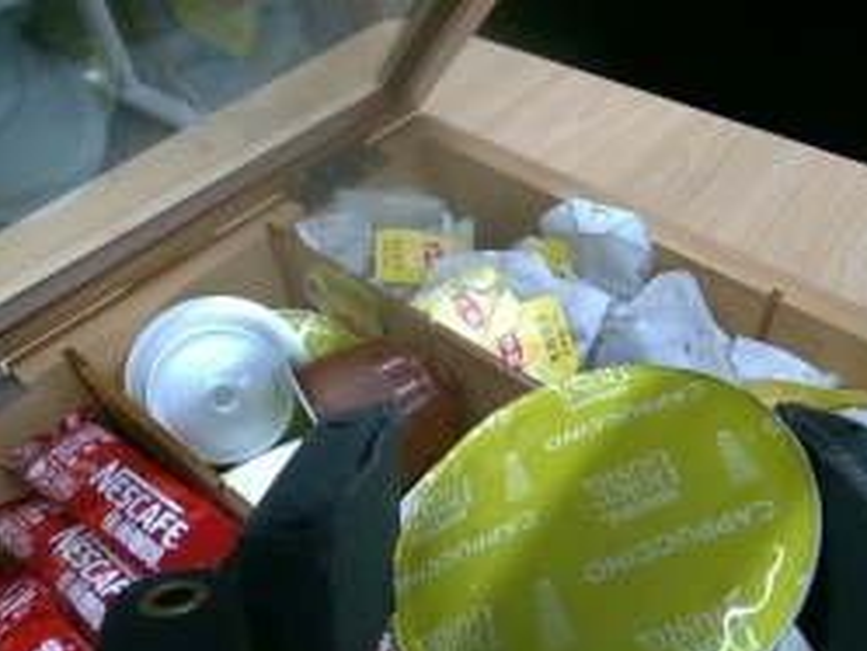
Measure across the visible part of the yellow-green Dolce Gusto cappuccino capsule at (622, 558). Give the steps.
True size ≈ 4.2 cm
Opposite edges: (395, 558), (813, 558)
Size in the image = 813 − 395 = 418 px
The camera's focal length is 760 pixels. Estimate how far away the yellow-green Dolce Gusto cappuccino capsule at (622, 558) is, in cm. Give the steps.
Depth = focal length × true size ÷ size in the image = 760 × 4.2 ÷ 418 = 7.6 cm
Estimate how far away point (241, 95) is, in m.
0.206
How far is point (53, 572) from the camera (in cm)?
17.6
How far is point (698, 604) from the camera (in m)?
0.069
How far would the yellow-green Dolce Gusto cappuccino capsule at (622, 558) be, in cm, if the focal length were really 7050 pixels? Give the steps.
Depth = focal length × true size ÷ size in the image = 7050 × 4.2 ÷ 418 = 70.8 cm
